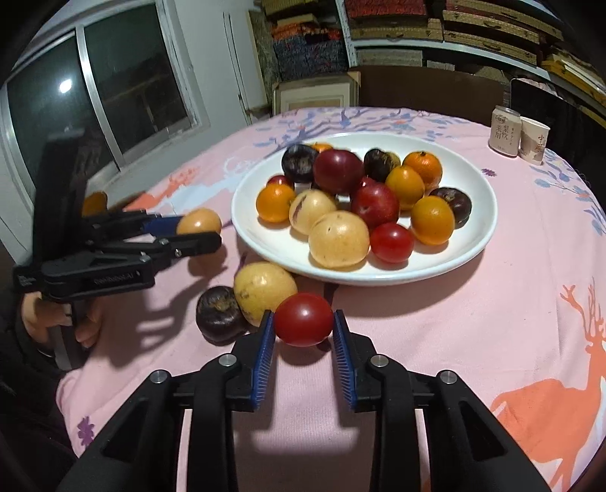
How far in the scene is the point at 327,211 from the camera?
0.586 feet

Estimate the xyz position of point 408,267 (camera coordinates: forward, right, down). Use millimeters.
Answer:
(154, 73, 6)

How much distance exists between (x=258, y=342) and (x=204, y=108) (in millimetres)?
1545

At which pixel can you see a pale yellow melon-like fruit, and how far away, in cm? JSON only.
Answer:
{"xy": [264, 288], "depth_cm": 13.1}

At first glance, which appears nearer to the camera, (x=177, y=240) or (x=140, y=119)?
(x=177, y=240)

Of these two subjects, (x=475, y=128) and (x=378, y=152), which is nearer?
(x=378, y=152)

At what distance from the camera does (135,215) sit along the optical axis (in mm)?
177

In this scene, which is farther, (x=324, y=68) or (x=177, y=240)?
(x=324, y=68)

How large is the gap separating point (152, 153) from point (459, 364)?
1.472 meters

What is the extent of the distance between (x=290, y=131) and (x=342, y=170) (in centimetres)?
37.6

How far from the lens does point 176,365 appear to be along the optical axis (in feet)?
0.455

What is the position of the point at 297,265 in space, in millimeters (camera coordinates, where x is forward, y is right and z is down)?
(138, -4, 5)

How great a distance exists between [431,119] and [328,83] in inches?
40.63

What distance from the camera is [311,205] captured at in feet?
0.582

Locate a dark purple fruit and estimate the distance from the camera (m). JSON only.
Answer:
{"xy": [220, 312], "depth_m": 0.145}

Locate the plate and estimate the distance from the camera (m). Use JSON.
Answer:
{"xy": [481, 223], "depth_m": 0.145}

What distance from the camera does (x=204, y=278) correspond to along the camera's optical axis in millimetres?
198

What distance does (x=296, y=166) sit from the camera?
213mm

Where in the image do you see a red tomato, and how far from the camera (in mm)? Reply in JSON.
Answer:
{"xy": [303, 319], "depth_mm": 110}

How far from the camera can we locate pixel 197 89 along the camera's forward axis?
1033 millimetres

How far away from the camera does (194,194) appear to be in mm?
320
